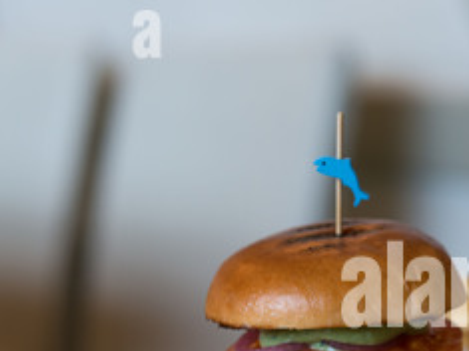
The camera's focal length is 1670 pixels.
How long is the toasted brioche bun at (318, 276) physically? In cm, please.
Approximately 9.6 centimeters
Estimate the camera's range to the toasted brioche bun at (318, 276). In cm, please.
Approximately 65.7 centimeters
